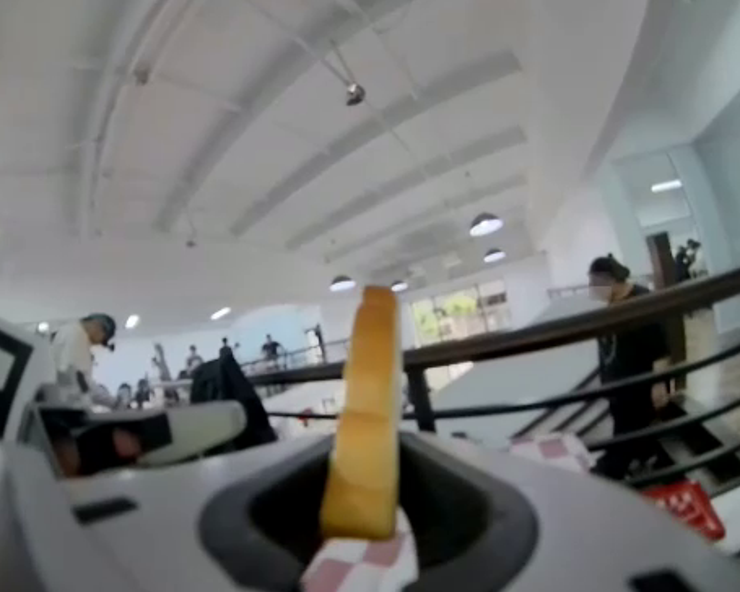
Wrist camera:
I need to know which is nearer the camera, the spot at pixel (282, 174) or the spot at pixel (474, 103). The spot at pixel (474, 103).
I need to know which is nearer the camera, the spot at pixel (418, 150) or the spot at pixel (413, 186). The spot at pixel (418, 150).
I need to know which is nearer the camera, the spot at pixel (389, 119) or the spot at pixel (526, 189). The spot at pixel (389, 119).
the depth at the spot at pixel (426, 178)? Approx. 4.12 meters.
